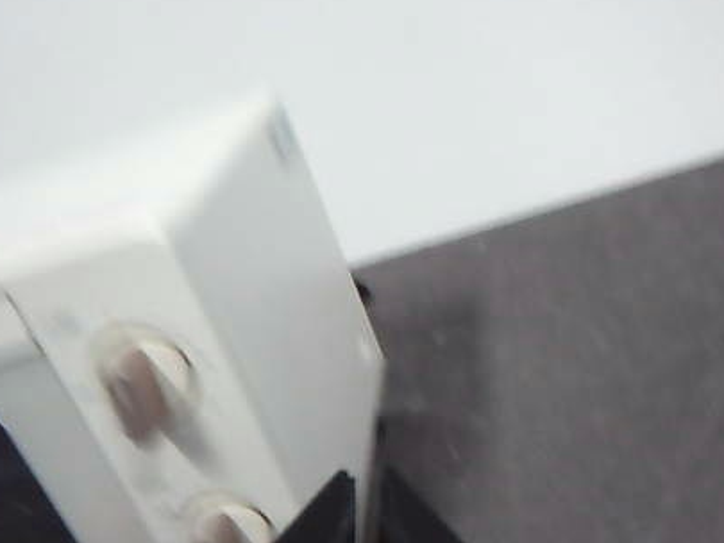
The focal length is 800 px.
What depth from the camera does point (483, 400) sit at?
480 millimetres

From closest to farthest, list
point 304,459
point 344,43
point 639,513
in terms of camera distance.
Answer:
point 304,459, point 639,513, point 344,43

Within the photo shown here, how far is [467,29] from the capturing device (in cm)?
66.7

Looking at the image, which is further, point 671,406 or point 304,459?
point 671,406

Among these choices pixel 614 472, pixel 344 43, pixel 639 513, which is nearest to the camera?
pixel 639 513

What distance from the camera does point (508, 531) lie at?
37.4 centimetres

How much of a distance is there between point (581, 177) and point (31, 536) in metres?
0.540

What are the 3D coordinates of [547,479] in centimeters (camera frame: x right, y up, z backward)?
(9.2, -10.3, -39.7)

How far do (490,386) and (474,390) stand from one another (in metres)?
0.010

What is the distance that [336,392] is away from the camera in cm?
39.3

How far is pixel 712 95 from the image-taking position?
2.225ft

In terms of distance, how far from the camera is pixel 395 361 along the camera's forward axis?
1.833 ft

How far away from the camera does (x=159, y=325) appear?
0.278 metres

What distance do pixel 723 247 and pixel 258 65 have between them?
1.292 feet

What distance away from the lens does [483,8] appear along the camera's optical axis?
0.659 m

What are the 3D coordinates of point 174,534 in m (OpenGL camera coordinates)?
(-0.075, -0.105, -0.318)

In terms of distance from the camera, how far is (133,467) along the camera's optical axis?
306 millimetres

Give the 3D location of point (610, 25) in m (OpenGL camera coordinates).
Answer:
(0.200, 0.198, -0.660)

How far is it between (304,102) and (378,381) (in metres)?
0.310

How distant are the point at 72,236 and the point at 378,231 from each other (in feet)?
1.564

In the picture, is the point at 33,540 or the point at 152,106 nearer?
the point at 33,540

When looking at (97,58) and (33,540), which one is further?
(97,58)
